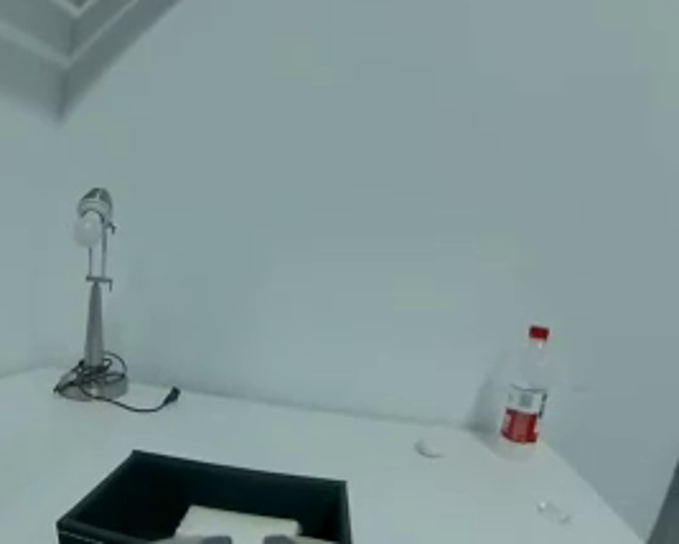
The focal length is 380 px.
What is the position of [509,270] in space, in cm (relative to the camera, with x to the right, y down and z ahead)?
(32.8, -0.9, 75.1)

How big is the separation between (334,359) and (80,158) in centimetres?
82.9

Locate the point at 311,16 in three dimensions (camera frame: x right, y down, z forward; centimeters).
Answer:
(-3.8, -57.0, 81.1)

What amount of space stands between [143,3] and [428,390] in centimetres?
118.2

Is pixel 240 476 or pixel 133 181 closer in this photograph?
pixel 240 476

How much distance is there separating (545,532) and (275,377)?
1.827 feet

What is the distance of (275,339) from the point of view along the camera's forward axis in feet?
2.56

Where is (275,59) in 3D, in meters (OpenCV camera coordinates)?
(-0.120, -0.471, 0.814)

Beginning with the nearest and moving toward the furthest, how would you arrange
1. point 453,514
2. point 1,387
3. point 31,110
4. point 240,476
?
point 240,476
point 453,514
point 1,387
point 31,110

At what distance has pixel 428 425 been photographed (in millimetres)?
740

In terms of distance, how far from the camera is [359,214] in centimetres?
78.0

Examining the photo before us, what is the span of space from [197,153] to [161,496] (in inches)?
29.02

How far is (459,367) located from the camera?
75.1cm

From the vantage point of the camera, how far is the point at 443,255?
2.503 ft

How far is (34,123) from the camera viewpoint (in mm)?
792

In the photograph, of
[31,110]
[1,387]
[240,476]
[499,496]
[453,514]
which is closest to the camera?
[240,476]

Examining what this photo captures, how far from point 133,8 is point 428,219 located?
938mm

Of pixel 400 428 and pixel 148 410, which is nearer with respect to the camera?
pixel 148 410

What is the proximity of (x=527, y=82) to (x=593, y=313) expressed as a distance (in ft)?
1.53

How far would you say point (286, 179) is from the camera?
2.617 ft

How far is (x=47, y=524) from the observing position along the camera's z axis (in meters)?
0.26

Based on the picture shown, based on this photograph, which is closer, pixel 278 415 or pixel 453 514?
pixel 453 514

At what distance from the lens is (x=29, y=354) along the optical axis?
76.4 centimetres
